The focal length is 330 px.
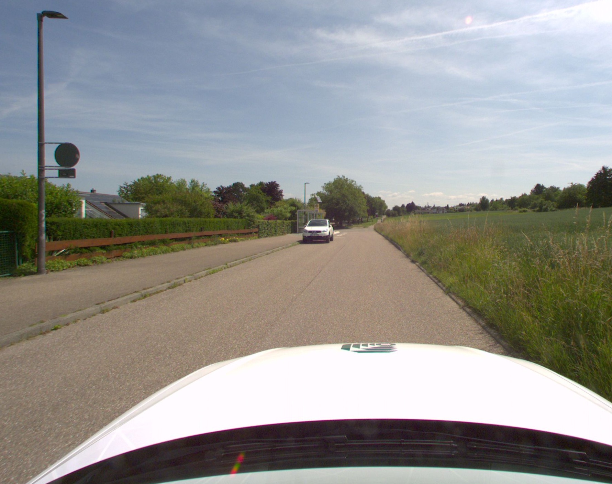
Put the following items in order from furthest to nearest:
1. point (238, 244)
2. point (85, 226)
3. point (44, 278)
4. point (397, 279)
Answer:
point (238, 244)
point (85, 226)
point (44, 278)
point (397, 279)

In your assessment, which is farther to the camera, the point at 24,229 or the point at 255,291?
the point at 24,229

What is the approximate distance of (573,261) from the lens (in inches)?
107

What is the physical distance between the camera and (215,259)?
12.4m

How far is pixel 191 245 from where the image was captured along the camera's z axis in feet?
53.9

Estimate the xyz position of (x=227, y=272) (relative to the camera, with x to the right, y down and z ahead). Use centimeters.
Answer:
(-218, 85, 1041)

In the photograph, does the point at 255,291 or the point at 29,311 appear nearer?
the point at 29,311

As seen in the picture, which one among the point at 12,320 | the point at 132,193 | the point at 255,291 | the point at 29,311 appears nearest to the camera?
the point at 12,320

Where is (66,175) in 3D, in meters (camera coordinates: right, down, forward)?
(-5.53, -1.60, 8.95)

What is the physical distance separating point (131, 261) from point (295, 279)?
236 inches

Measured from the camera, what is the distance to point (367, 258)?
40.8ft

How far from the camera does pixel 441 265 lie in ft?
25.6

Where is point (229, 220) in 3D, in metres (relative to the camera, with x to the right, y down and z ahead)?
(-4.30, -1.33, 20.93)

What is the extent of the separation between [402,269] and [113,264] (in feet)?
28.5

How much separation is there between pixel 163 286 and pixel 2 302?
2392mm

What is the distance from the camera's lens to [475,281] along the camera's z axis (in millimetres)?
5553

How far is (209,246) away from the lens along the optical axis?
1763 cm

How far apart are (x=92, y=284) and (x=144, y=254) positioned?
4.97 meters

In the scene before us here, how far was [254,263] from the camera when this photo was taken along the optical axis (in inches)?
483

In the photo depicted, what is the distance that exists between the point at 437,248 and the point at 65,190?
1229 cm

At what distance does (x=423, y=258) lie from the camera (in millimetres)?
10009

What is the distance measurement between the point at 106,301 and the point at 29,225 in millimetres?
4339

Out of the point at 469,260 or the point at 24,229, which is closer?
the point at 469,260
